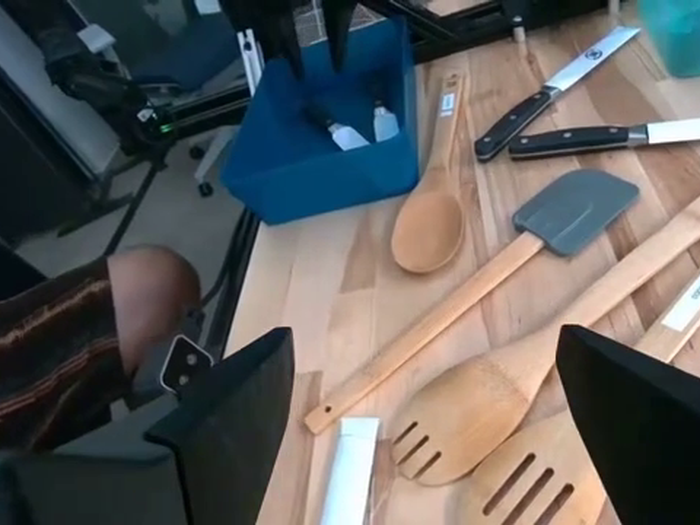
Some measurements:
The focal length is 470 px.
### To slide the labelled wooden handle at (667, 336) horizontally in the image until it touches the plain wooden spoon at (428, 238), which way does the labelled wooden handle at (667, 336) move, left or right?
Left

### Suppose someone pokes the wooden utensil at (463, 414) so it slides right in the picture; does it go toward the centre or away from the centre of the frame?
Away from the centre

### Poking the plain wooden spoon at (428, 238) so it drifts toward the labelled wooden handle at (667, 336): right or left side, as the camera sees it?
Left

### Suppose the lens faces south horizontally: is the wooden utensil at (463, 414) more to the east or west of the image centre?
West

